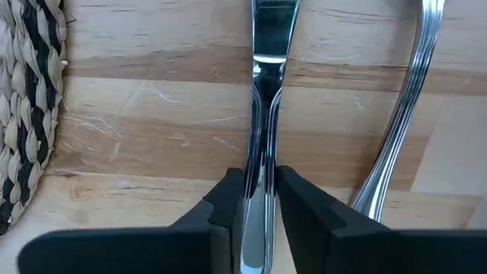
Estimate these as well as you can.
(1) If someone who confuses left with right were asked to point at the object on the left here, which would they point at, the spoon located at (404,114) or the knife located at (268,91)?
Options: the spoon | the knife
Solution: the spoon
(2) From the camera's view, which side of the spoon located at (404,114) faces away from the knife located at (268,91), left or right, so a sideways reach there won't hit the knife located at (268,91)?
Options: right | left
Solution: right
